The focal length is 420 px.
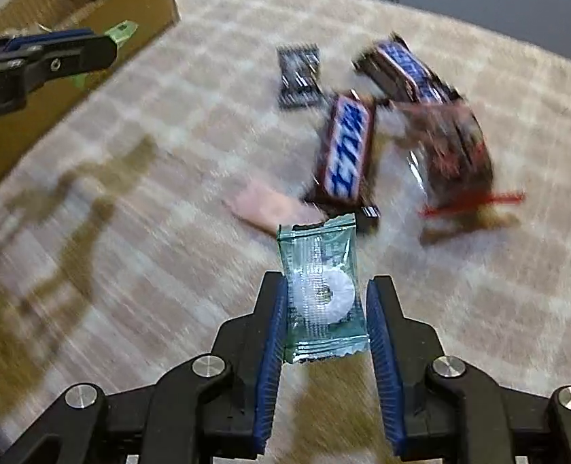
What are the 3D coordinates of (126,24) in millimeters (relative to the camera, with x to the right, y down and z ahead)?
(-90, -110, 198)

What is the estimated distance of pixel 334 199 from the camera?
20.2cm

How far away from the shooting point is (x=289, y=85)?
0.26 metres

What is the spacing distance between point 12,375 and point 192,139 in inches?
7.07

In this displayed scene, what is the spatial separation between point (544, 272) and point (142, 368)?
19.7 cm

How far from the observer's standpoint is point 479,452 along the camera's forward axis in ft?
0.18

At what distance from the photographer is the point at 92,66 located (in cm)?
17.9

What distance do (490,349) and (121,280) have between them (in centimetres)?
18.1

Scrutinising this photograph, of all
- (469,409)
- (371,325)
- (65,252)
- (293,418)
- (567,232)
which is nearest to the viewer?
(469,409)

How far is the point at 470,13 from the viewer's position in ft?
2.02

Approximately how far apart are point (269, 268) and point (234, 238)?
2.6cm

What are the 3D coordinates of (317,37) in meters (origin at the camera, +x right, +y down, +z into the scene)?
(0.023, -0.147, 0.293)

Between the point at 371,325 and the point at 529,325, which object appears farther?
the point at 529,325

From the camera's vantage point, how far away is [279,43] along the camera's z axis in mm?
296

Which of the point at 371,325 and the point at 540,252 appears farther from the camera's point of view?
the point at 540,252

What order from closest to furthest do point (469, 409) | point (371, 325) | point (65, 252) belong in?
point (469, 409), point (371, 325), point (65, 252)

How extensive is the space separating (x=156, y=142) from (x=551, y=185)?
0.24 metres

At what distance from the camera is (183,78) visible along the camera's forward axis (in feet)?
0.95

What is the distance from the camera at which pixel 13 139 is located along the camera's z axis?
25.6 cm

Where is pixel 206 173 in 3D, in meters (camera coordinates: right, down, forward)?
(-0.046, -0.033, 0.238)

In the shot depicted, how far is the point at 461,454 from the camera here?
0.184 feet

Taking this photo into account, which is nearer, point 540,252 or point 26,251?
point 540,252

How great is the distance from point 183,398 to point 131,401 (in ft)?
0.04
